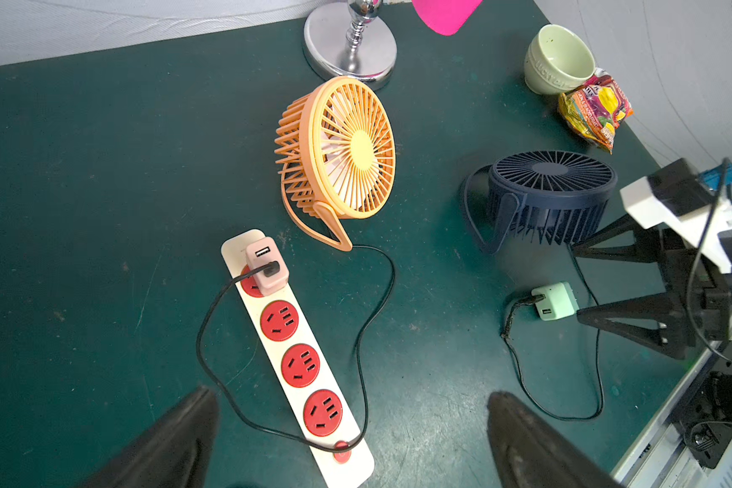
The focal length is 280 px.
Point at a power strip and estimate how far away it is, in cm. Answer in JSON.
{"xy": [291, 345], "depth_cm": 27.0}
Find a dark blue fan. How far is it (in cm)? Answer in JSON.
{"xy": [549, 188], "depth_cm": 31.7}
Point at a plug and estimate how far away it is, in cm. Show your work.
Position in the image: (263, 254)
Opposite edges: (255, 242), (278, 289)
Span in the image = sqrt((278 - 255)**2 + (289 - 242)**2) = 52 px
Actual span ~ 4.3 cm
Depth = focal length * actual span / span in the image = 280 * 4.3 / 52 = 23.2 cm
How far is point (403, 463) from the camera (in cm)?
29.0
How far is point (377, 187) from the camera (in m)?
0.30
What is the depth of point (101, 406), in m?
0.25
